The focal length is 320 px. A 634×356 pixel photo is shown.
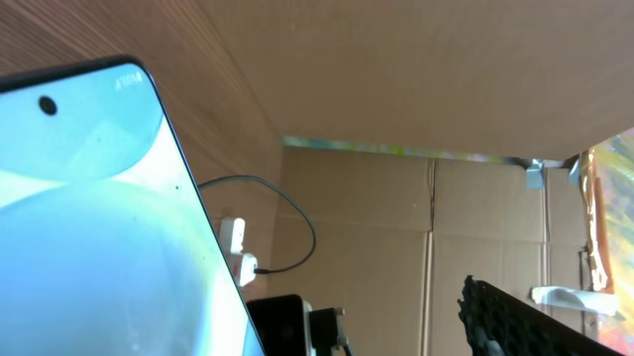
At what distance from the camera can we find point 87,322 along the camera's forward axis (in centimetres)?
6.4

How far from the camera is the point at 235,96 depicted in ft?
1.804

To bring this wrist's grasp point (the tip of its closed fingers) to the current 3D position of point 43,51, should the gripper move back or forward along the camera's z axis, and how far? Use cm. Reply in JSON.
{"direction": "forward", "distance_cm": 11.5}

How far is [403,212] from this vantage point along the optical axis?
932 millimetres

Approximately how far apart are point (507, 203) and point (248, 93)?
0.765 metres

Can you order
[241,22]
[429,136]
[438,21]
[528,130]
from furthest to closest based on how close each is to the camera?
1. [429,136]
2. [528,130]
3. [241,22]
4. [438,21]

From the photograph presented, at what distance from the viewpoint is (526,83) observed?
1.737 ft

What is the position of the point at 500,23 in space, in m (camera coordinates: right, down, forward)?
(0.234, -0.199, 0.409)

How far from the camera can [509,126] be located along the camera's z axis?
2.257ft

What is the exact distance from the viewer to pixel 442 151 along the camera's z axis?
89.5 cm

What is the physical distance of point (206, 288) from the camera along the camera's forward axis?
0.097m

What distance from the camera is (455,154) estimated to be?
3.056 ft

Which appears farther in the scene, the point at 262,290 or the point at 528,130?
the point at 262,290

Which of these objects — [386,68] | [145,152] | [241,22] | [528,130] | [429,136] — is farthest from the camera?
[429,136]

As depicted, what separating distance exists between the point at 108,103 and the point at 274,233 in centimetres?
89.6

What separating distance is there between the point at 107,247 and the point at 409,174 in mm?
944

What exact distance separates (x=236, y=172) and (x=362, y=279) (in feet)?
1.679

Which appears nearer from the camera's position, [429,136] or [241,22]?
[241,22]

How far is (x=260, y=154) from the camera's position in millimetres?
728

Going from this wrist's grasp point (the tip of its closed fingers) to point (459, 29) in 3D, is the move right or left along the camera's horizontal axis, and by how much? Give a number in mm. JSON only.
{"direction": "right", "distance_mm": 189}

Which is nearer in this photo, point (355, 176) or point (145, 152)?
point (145, 152)

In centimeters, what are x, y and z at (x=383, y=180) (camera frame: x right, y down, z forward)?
(19.5, 0.6, 95.7)

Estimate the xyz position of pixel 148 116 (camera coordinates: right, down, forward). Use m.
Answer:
(-0.042, -0.016, 0.080)

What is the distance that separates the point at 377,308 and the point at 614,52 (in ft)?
2.404

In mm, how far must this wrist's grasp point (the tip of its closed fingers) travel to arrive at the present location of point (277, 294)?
871

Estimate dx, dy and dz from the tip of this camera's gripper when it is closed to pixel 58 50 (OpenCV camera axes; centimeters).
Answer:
(-17.9, -12.2, 12.6)

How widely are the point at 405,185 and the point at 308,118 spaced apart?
36.9 centimetres
